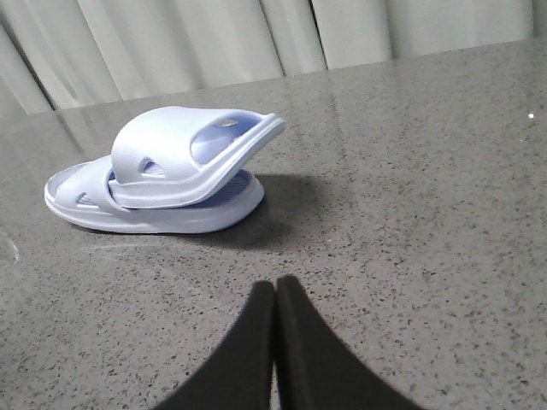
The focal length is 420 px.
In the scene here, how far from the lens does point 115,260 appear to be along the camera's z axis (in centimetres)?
36.2

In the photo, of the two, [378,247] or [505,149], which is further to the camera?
[505,149]

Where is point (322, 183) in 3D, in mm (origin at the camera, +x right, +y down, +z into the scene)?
(40, -11, 368)

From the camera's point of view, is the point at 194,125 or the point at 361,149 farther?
the point at 361,149

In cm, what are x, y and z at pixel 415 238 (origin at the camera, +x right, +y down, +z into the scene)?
(9.1, 2.8, 27.6)

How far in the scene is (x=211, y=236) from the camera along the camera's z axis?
1.149 ft

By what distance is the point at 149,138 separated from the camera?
30.3 centimetres

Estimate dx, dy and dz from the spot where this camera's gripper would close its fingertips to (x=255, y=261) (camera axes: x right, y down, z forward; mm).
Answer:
(-16, 16, 187)

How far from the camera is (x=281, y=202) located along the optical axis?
0.361 meters

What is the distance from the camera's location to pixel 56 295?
0.342 meters

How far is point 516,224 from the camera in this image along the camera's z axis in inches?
10.27

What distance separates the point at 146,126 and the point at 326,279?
6.74 inches

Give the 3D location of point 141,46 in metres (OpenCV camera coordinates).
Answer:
(-0.239, -0.264, 0.743)

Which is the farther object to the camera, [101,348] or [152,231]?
[152,231]

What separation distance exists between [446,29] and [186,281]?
462 millimetres

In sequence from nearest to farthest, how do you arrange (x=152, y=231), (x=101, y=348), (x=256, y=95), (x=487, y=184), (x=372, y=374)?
1. (x=372, y=374)
2. (x=101, y=348)
3. (x=487, y=184)
4. (x=152, y=231)
5. (x=256, y=95)

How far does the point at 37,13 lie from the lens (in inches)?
30.96

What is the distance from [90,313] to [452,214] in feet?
0.882

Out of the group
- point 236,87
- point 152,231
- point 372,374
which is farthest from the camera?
point 236,87

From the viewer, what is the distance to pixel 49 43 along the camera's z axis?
2.689 ft

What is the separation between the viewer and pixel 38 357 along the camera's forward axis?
288mm

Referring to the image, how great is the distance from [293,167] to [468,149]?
154mm

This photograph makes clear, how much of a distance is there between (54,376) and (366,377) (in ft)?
0.879

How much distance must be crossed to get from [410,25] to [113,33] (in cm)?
50.6

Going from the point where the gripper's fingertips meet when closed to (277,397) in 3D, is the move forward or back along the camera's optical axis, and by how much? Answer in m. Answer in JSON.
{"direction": "back", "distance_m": 0.024}

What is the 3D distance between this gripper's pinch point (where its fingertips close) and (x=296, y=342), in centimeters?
3.7

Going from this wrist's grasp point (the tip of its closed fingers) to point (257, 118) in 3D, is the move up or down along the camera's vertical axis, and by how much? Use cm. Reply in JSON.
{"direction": "up", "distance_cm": 9.1}
